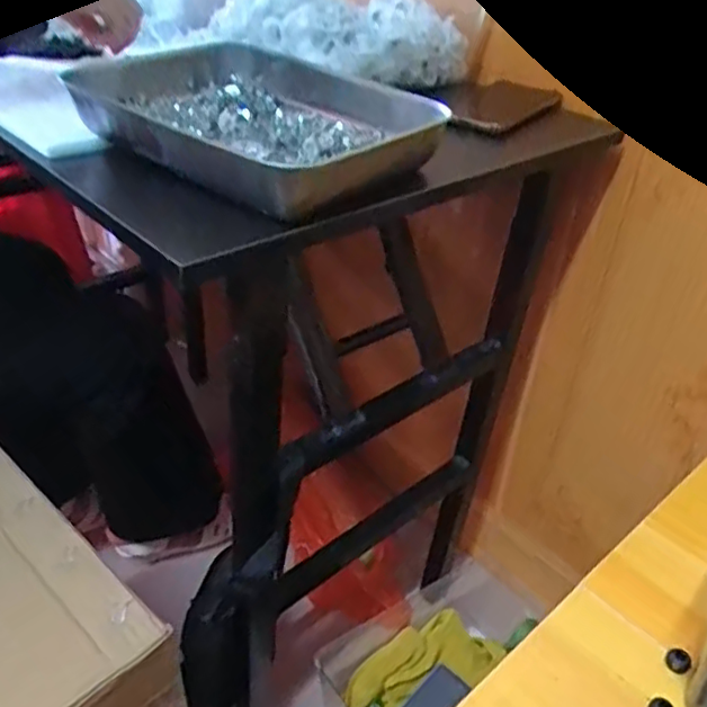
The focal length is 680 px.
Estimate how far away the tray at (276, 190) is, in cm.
55.5
